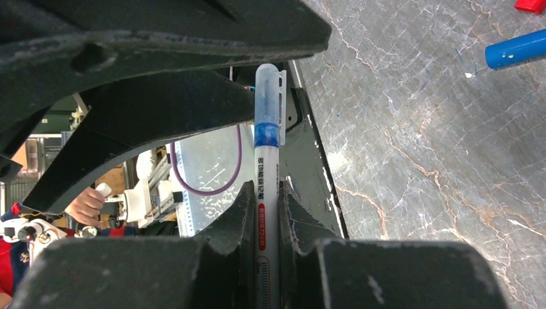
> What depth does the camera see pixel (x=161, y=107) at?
approximately 0.142 metres
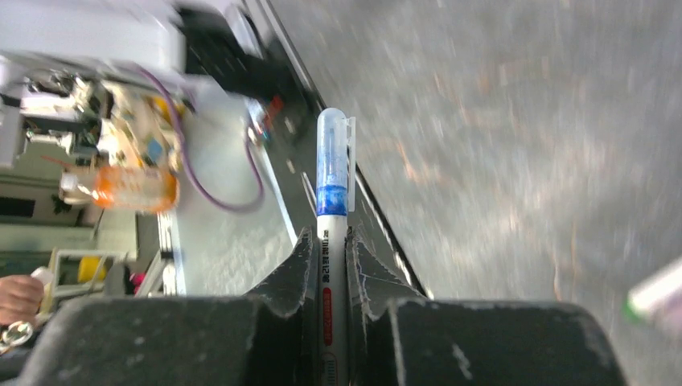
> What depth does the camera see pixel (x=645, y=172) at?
approximately 0.185 metres
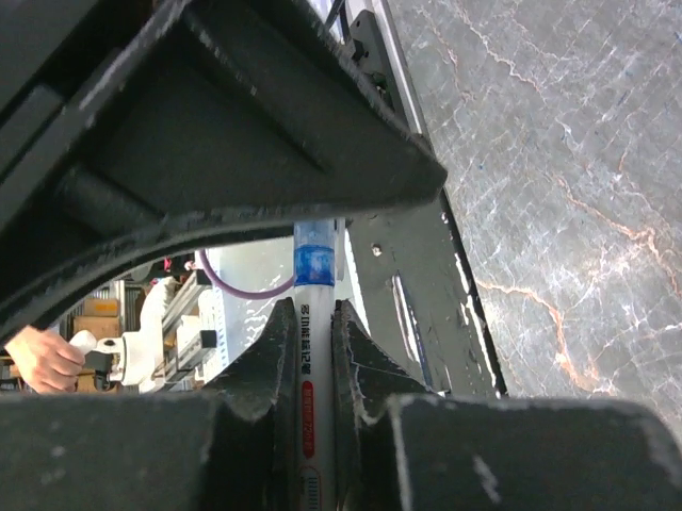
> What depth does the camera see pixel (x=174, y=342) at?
approximately 0.885 metres
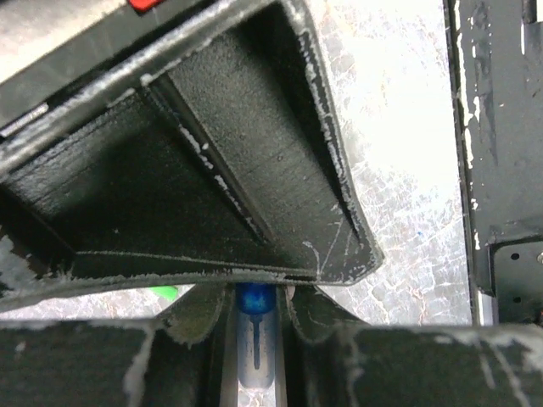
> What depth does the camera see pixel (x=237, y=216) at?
approximately 0.077 metres
